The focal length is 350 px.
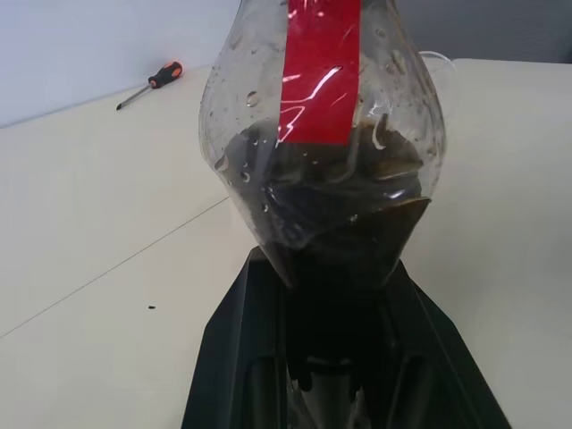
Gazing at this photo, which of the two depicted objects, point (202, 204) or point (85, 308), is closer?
point (85, 308)

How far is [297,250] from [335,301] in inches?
0.50

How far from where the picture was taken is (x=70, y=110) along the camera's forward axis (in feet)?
1.640

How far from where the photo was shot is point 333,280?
6.2 cm

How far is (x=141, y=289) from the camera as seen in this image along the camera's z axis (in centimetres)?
19.5

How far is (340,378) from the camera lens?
0.225 ft

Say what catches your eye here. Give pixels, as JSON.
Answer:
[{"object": "dark brown-red drink", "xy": [340, 232]}]

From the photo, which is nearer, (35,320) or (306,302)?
(306,302)

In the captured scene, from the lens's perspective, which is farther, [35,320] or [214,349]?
[35,320]

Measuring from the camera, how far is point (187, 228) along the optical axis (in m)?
0.240

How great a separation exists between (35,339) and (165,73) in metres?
0.502

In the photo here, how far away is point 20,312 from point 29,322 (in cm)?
1.2

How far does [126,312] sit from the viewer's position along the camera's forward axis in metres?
0.182

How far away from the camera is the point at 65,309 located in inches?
7.36

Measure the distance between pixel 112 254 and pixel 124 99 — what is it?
379 millimetres

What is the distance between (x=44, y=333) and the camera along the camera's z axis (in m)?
0.175

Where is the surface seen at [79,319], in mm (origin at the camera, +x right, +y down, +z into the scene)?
(-106, 53, 181)

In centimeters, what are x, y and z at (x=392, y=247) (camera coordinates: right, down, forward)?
(1.9, 0.5, 6.2)
